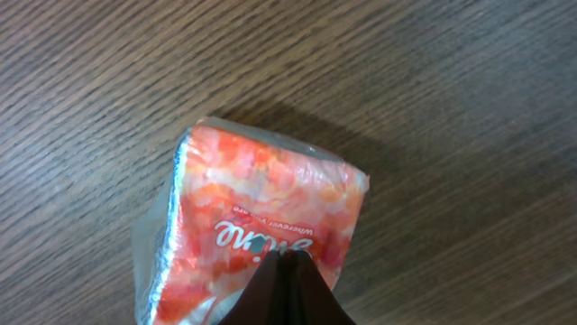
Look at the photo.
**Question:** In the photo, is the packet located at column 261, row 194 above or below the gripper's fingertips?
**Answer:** above

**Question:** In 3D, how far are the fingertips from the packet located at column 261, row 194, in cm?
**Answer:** 2.9

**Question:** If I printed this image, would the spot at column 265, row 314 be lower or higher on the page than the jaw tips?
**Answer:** lower

